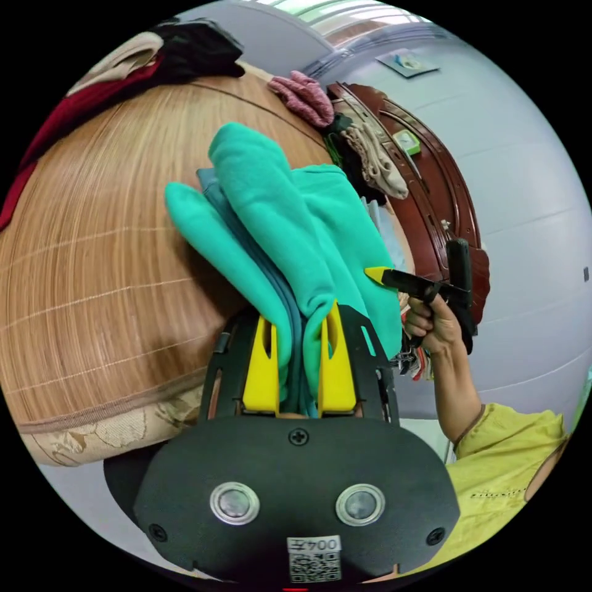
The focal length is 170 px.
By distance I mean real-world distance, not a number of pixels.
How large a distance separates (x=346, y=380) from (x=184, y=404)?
17.1 centimetres

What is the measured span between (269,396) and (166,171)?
25.2cm

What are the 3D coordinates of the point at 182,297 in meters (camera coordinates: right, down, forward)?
(-0.118, -0.004, 0.155)

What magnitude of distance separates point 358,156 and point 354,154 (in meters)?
0.024

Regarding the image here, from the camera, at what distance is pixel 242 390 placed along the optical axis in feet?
0.212

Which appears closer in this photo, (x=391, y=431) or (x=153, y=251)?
(x=391, y=431)

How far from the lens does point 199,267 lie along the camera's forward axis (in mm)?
170

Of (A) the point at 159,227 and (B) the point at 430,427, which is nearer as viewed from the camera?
(A) the point at 159,227

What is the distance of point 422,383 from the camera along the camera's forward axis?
3.699 feet

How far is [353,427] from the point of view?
0.155ft

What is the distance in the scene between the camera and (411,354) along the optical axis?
2.531ft

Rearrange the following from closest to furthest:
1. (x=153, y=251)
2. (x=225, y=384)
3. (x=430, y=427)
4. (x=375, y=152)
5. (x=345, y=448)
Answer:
(x=345, y=448) → (x=225, y=384) → (x=153, y=251) → (x=375, y=152) → (x=430, y=427)

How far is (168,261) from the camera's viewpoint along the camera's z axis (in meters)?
0.146

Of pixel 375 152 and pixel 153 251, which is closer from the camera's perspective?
pixel 153 251

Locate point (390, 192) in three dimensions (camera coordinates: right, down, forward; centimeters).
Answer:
(43.5, -50.9, 65.7)

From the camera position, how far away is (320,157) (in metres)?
0.537

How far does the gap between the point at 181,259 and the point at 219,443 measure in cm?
17.5

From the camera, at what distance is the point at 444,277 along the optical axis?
0.782 meters

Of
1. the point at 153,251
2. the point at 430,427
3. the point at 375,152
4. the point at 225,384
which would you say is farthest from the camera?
the point at 430,427

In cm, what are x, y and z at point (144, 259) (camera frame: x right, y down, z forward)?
(-15.0, -4.1, 12.8)

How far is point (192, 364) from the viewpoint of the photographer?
0.154m

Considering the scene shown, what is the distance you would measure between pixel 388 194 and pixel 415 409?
1.655 meters

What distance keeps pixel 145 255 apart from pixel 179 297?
0.056 meters
